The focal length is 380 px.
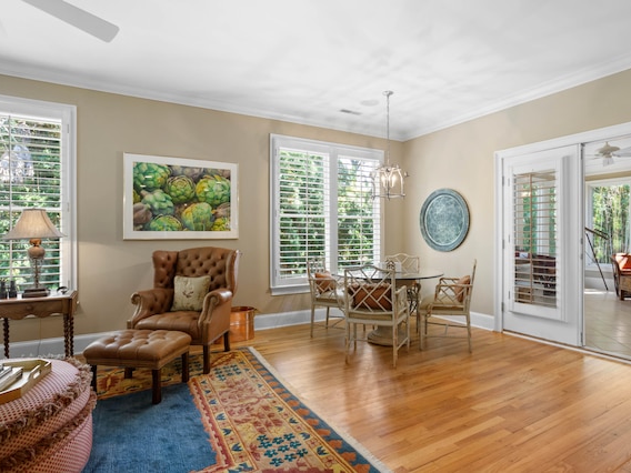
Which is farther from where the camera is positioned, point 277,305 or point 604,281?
point 604,281

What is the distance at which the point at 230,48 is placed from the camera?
345 cm

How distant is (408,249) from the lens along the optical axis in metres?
6.18

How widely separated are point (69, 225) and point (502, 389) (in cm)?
442

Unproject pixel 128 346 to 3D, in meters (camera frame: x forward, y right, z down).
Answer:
(2.85, -1.39, 0.82)

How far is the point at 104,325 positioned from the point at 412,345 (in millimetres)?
3398

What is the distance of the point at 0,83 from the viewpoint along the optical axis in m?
3.79

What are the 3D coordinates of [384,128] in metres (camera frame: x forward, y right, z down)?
(5.90, 1.10, -1.71)

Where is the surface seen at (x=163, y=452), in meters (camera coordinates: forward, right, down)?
(2.16, -0.86, 1.23)

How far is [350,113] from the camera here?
5.22 metres

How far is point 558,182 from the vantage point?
4084mm

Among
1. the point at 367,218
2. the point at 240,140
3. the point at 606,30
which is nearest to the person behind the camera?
the point at 606,30

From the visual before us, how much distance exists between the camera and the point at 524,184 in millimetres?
4434

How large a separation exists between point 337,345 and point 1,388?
9.75 ft

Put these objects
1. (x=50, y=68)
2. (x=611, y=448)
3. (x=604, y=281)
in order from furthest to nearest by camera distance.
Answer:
(x=604, y=281) > (x=50, y=68) > (x=611, y=448)

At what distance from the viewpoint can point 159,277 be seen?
13.4 feet

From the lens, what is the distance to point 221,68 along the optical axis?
3864 mm

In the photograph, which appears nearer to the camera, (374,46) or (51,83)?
(374,46)

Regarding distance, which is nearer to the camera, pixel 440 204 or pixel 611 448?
pixel 611 448

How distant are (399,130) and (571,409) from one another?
451 cm

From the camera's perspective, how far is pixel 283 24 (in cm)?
307

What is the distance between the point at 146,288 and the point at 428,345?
327 cm

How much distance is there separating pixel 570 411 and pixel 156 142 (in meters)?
4.72
